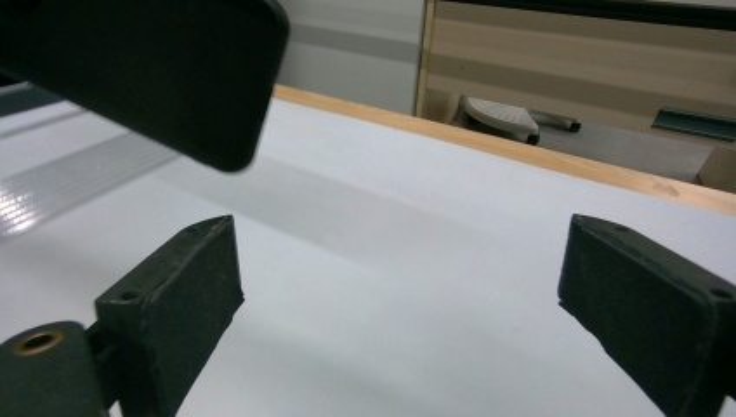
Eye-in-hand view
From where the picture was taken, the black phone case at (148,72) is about 16.4 cm away.
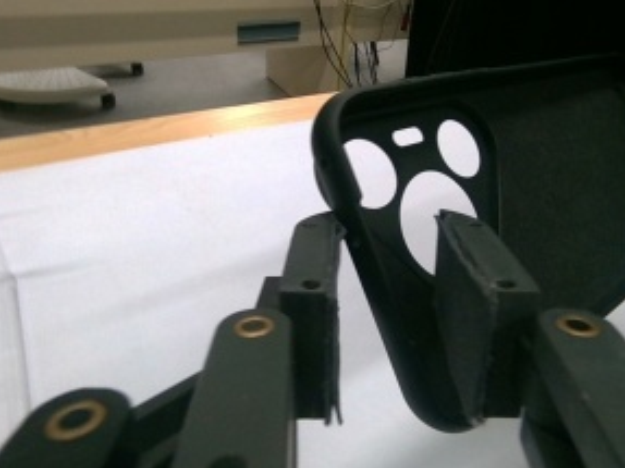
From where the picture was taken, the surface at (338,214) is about 10.9 cm away.
